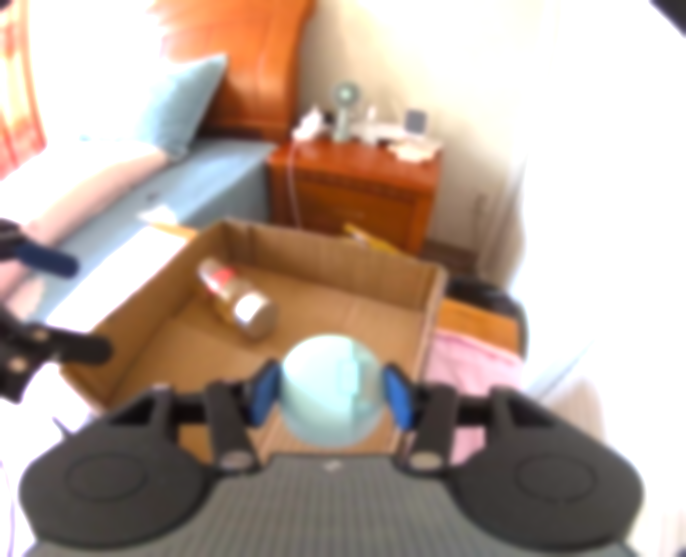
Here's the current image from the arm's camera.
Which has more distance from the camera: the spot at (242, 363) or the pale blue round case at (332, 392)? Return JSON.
{"result": "spot at (242, 363)"}
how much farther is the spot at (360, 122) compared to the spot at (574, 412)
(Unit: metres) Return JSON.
{"result_m": 0.565}
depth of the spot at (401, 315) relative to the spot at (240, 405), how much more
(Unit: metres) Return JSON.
{"result_m": 0.232}
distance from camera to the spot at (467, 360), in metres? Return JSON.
{"result_m": 0.297}
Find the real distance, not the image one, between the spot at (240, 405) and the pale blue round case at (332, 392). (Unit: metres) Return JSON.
{"result_m": 0.038}
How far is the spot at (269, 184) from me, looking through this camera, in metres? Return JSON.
{"result_m": 0.920}
